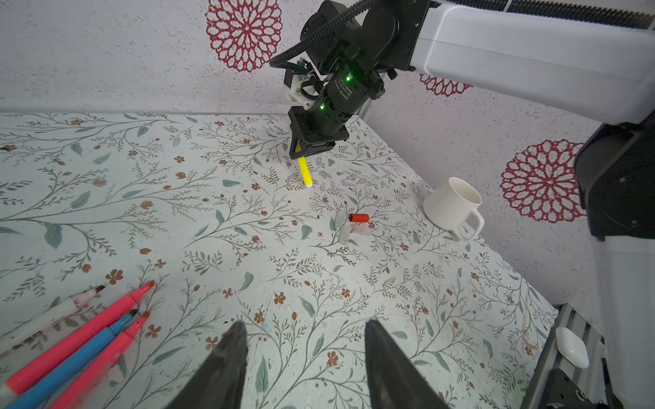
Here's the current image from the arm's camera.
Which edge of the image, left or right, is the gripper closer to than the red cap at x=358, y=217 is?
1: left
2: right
1: left
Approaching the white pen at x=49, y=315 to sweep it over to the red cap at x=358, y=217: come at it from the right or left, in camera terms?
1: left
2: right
1: left
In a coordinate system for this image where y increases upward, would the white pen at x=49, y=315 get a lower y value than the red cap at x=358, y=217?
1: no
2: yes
2: yes
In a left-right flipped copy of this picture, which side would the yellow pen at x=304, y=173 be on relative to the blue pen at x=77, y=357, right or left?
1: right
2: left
2: left
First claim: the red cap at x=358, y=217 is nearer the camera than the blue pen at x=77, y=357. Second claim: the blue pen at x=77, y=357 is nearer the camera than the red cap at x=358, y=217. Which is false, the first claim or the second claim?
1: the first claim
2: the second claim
1: the first claim
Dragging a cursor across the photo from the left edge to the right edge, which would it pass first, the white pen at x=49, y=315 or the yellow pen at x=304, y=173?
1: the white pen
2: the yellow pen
1: the white pen
